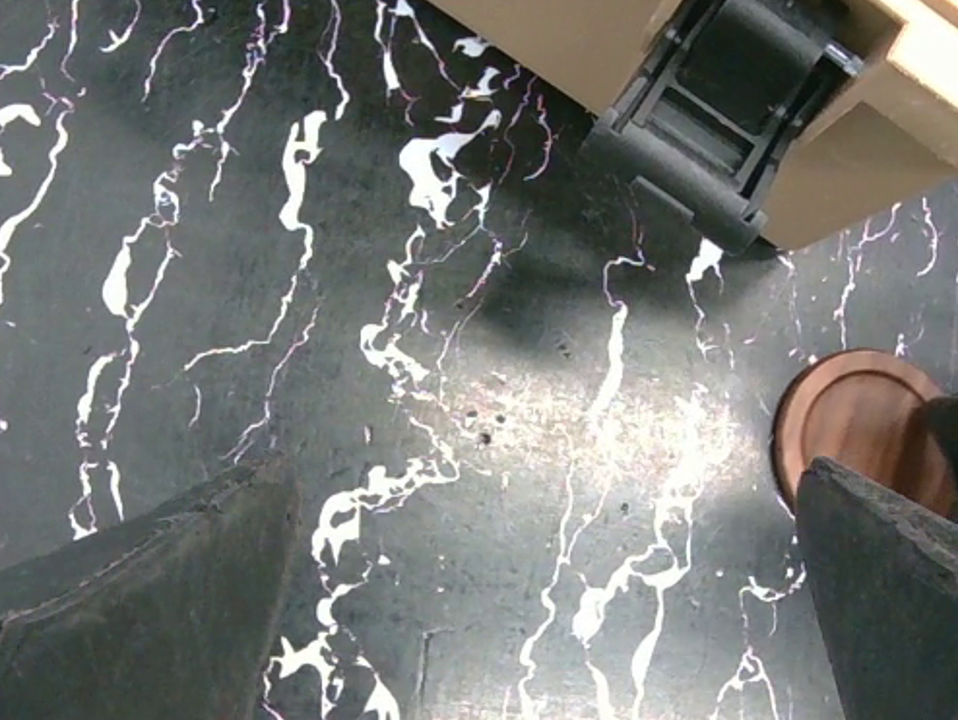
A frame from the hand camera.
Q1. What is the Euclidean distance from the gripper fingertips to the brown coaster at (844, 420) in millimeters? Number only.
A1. 256

